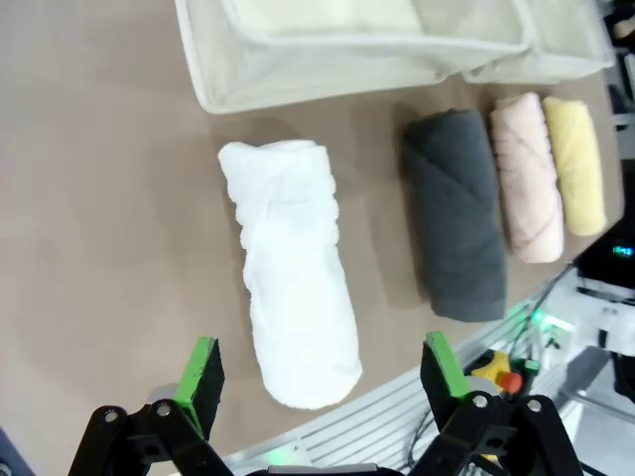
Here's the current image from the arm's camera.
the white towel located at (x=293, y=279) grip opening:
75 mm
the white towel located at (x=293, y=279) z-depth:
253 mm
